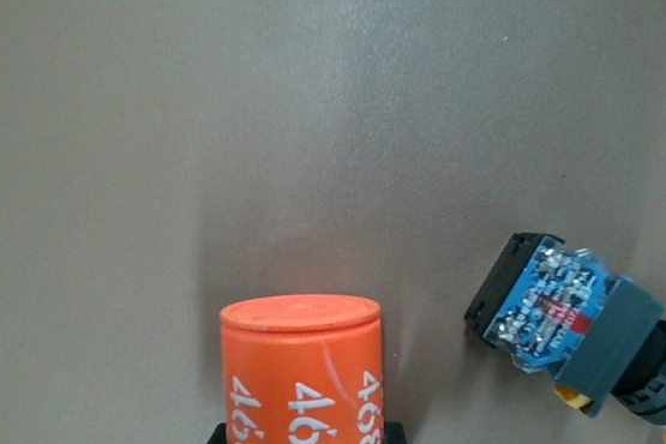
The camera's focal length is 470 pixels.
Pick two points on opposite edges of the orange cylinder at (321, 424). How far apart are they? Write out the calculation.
Real size ≈ 4.4 cm
Opposite edges: (227, 427), (383, 423)
Apparent size = √((383 - 227)² + (427 - 423)²) = 156 px
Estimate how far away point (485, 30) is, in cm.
14.3
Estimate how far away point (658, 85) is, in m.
0.141
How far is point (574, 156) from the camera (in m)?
0.145
